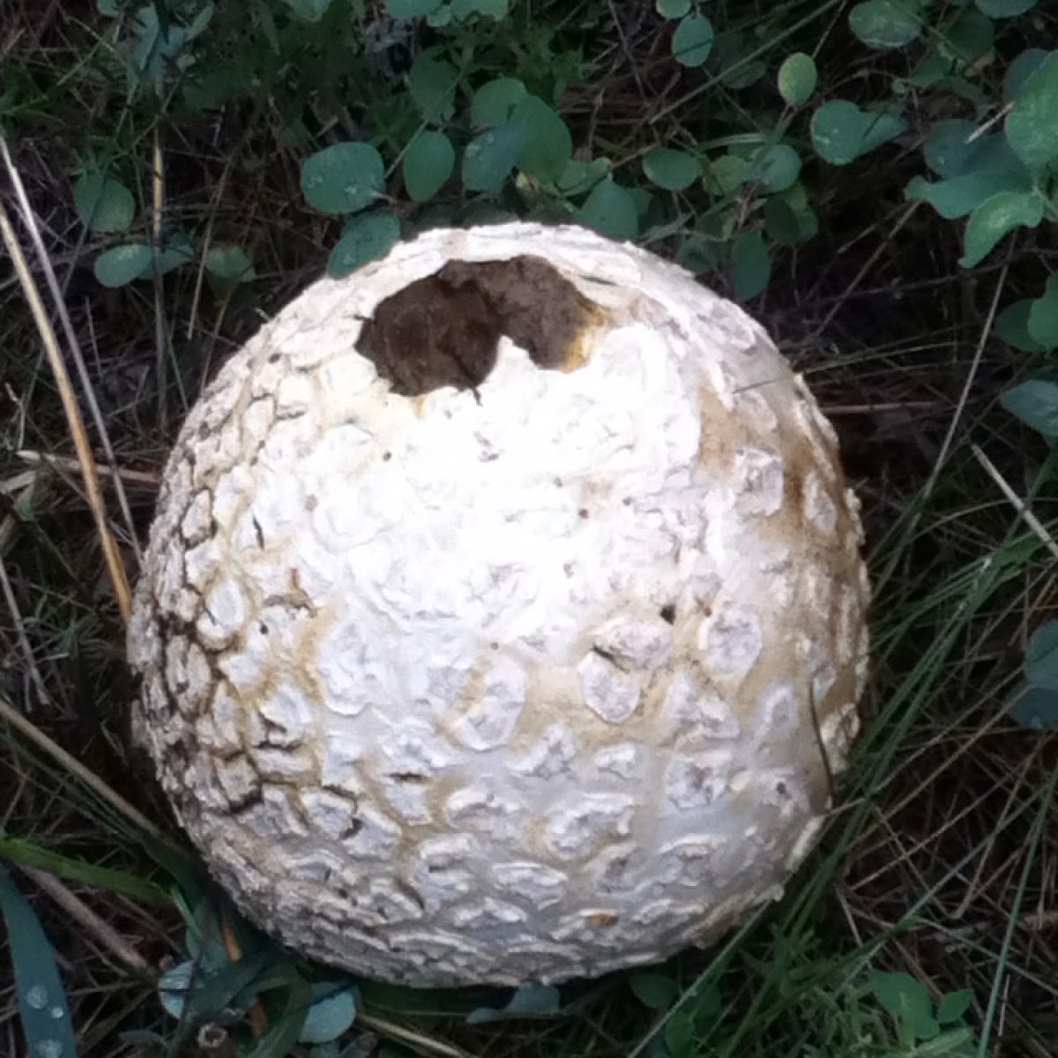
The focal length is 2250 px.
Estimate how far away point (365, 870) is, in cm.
56.0
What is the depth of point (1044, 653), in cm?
59.8
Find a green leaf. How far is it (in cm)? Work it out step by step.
Pixel: (973, 180)
Edges: (909, 197), (1020, 162)
Size in the image = √((1020 − 909)² + (197 − 162)²) = 116 px
Real size ≈ 3.0 cm
Distance = focal length × real size / size in the image = 2250 × 3.0 / 116 = 58.2 cm
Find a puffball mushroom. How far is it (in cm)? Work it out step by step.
Pixel: (504, 614)
Edges: (393, 979), (610, 244)
Size in the image = √((610 − 393)² + (979 − 244)²) = 766 px
Real size ≈ 18.7 cm
Distance = focal length × real size / size in the image = 2250 × 18.7 / 766 = 54.9 cm
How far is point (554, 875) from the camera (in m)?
0.55
